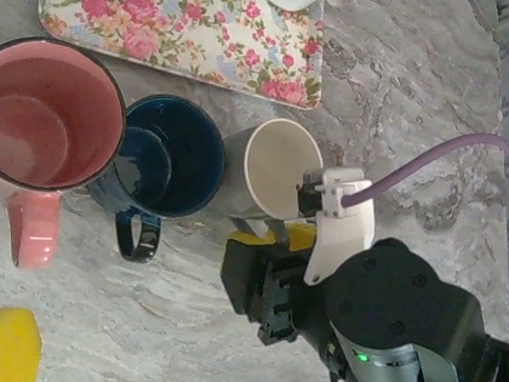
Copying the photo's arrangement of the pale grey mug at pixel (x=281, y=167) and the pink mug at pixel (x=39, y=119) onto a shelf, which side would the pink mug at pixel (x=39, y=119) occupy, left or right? left
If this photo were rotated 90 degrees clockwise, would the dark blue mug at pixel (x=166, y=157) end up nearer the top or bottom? top
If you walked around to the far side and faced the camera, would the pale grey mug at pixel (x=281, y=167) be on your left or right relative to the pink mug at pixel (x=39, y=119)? left
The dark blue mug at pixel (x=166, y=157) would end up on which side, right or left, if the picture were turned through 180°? right
